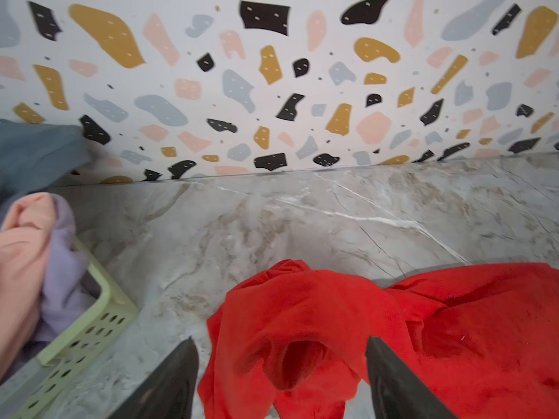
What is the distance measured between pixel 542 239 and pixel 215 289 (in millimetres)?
486

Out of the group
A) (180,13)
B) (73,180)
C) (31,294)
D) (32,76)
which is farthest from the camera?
(73,180)

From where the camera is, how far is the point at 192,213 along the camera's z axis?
0.351 metres

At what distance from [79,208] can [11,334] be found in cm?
20.4

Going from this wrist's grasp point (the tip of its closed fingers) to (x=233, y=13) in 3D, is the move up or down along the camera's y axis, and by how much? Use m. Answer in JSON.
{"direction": "up", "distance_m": 0.240}

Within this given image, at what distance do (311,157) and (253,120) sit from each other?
0.123 metres

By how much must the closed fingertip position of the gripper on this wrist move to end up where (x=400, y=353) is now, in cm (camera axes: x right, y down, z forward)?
(11.8, 7.8, 13.1)

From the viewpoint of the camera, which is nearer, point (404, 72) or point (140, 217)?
point (404, 72)

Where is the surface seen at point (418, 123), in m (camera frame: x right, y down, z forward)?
(0.229, -0.132, 0.388)

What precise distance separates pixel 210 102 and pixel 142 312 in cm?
25.8

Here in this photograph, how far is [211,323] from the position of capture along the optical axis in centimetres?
26.6

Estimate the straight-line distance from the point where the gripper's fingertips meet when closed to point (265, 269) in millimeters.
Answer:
219

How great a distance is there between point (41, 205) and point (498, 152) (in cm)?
70.9

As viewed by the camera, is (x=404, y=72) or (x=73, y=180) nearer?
(x=404, y=72)

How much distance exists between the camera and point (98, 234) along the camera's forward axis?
0.328 m

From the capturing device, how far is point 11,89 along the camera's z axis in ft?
0.879

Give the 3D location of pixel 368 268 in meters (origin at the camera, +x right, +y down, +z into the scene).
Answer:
(0.121, 0.076, 0.315)

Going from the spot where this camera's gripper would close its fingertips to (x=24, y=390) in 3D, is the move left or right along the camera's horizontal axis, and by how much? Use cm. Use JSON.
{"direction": "left", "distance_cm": 19.7}

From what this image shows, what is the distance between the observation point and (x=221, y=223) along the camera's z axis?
34.4 cm

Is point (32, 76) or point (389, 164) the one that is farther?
point (389, 164)

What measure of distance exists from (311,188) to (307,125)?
3.56 inches

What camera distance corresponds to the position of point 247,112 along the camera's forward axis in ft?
1.088

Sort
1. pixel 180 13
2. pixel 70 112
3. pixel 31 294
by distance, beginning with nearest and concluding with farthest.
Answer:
pixel 31 294
pixel 180 13
pixel 70 112

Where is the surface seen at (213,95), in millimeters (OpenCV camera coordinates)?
(-85, -136, 308)

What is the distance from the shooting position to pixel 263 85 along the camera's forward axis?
306 mm

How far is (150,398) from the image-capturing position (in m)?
0.063

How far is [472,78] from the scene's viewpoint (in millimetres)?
337
